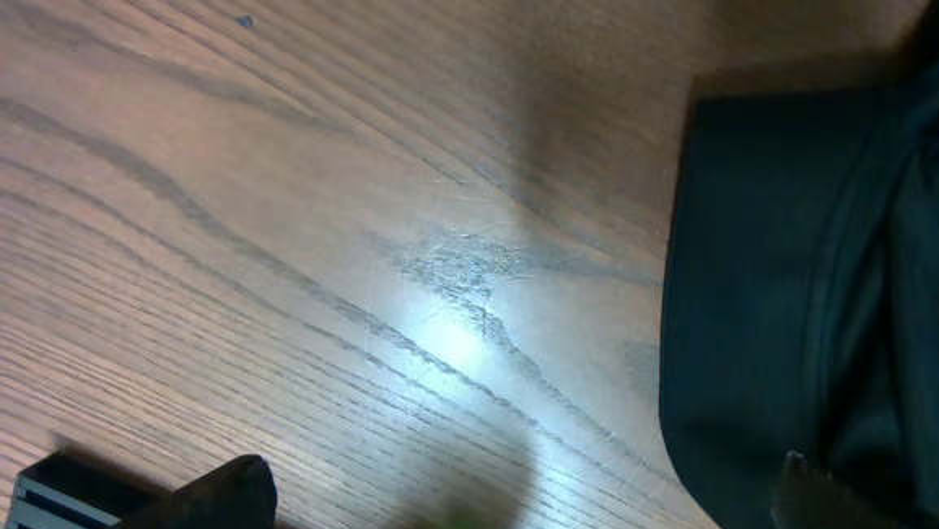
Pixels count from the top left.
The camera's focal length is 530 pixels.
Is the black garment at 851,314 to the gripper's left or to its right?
right
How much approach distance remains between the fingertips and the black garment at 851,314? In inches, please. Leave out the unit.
4.8
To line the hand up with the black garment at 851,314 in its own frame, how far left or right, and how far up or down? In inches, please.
right 5.4 and down 1.3
